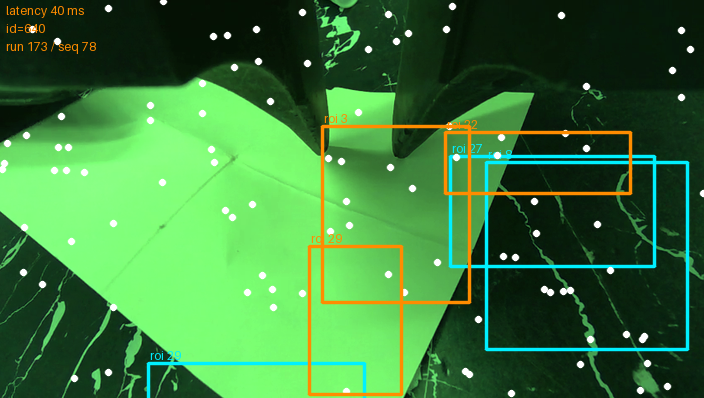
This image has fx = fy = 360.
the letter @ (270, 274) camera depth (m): 0.145
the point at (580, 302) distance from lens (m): 0.090
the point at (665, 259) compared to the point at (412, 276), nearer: point at (665, 259)
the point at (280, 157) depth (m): 0.186
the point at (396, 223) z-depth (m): 0.131
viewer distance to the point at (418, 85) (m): 0.094
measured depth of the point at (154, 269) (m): 0.181
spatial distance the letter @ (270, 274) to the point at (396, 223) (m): 0.055
